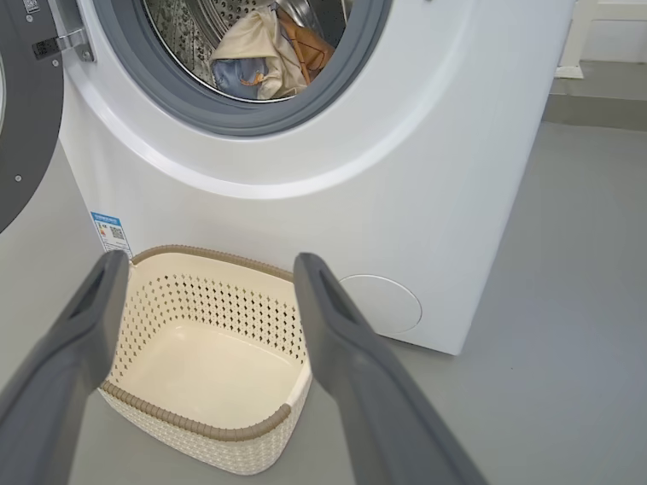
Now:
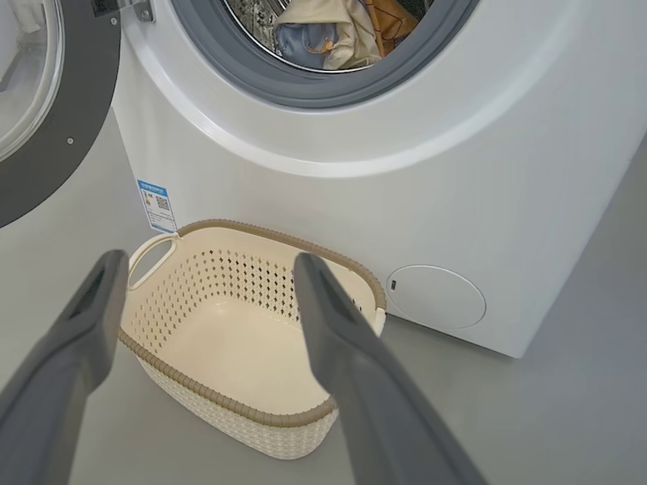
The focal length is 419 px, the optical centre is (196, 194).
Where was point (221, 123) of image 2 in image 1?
[167, 153]
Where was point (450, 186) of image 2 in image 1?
[375, 199]
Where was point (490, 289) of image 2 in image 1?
[422, 291]
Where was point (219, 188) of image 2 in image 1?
[170, 215]
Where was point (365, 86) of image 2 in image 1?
[294, 113]
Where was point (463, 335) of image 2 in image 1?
[405, 338]
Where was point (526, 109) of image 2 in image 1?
[429, 127]
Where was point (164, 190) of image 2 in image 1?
[117, 220]
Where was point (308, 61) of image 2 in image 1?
[243, 93]
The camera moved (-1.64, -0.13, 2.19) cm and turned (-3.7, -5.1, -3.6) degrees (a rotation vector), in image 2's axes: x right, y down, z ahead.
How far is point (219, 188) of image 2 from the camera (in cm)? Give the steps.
Match in image 1: (170, 215)
Lens distortion: small
Corrected for the turn = (170, 215) rotated by (3.7, 5.1, 3.6) degrees = (207, 187)
Shift in x = 207 - 219 = -12 px
Pixels from centre = 207 - 196 = 11 px
Depth = (focal length * move right - pixels from centre * move ahead) / shift = (419 * (-1.64) - 11 * 2.19) / (-12) = (-687.16 - 24.09) / (-12) = -711.25 / (-12) = 59.3 cm
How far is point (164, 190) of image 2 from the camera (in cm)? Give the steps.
Match in image 1: (117, 220)
Lens distortion: small
Corrected for the turn = (117, 220) rotated by (3.7, 5.1, 3.6) degrees = (155, 189)
Shift in x = 155 - 164 = -9 px, too small to triangulate
Estimated depth ~ 66.4 cm
